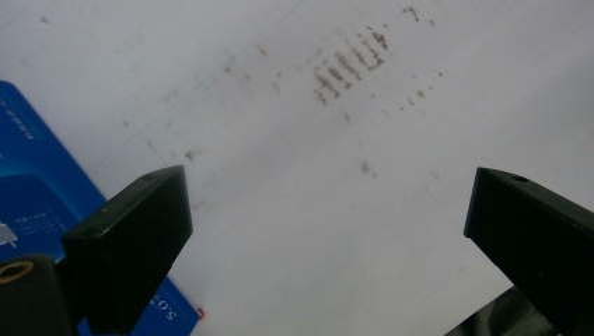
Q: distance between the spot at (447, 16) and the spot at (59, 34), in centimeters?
31.0 cm
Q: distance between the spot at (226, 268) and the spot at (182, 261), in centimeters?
3.7 cm
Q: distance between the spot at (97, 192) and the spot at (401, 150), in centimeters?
25.1 cm
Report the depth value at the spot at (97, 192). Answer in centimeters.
24.6 cm
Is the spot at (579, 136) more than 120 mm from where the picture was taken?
yes
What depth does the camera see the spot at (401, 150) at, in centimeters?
25.1 cm
